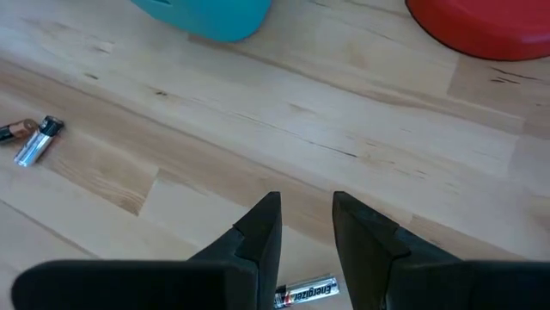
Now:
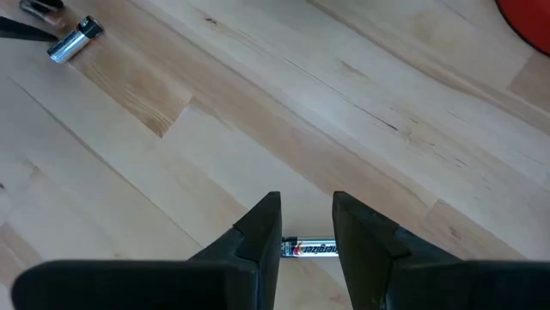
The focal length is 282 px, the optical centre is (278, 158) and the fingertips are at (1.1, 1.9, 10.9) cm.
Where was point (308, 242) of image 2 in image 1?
[297, 289]
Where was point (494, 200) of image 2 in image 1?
[465, 203]
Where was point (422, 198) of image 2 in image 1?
[397, 217]
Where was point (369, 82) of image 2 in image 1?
[320, 117]
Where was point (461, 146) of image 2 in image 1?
[419, 158]
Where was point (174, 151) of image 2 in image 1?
[151, 226]
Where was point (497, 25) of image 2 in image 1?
[420, 38]
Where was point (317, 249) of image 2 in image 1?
[306, 294]
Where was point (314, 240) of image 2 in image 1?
[302, 285]
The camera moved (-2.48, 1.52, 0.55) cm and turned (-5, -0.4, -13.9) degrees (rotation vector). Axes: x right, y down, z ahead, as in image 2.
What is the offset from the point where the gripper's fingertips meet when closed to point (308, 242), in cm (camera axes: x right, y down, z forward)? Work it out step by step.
In image 1: (297, 289)
Lens distortion: small
Corrected for the turn = (297, 289) rotated by (5, 0.4, 13.9) degrees = (270, 261)
Disparity in x = 270 - 308 = -38 px
Pixels from centre = 270 - 278 = -8 px
Depth = (focal length · move right - pixels from centre · move ahead) / disparity = (282 · (-2.48) - (-8) · 0.55) / (-38) = (-699.36 - (-4.4)) / (-38) = -694.96 / (-38) = 18.3 cm
Right of the camera = (x - centre x) · depth / focal length = (308 - 278) · 18.3 / 282 = 1.9 cm
Down from the camera = (y - centre y) · depth / focal length = (242 - 158) · 18.3 / 282 = 5.5 cm
Offset = (right, down, depth) - fingertips = (1.9, 5.5, 18.3) - (1.1, 1.9, 10.9) = (0.8, 3.6, 7.4) cm
If I closed now, would that point be between the fingertips? no
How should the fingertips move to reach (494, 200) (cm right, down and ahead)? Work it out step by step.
In image 1: (465, 203)
Lens distortion: small
Corrected for the turn = (465, 203) rotated by (5, 0.4, 13.9) degrees = (451, 222)
Disparity in x = 451 - 494 = -43 px
Pixels from centre = 451 - 278 = 173 px
Depth = (focal length · move right - pixels from centre · move ahead) / disparity = (282 · (-2.48) - 173 · 0.55) / (-43) = (-699.36 - 95.15) / (-43) = -794.51 / (-43) = 18.5 cm
Right of the camera ≈ 14.4 cm
Down from the camera ≈ 2.8 cm
Offset = (right, down, depth) - fingertips = (14.4, 2.8, 18.5) - (1.1, 1.9, 10.9) = (13.3, 0.9, 7.6) cm
If I closed now, would that point be between the fingertips? no
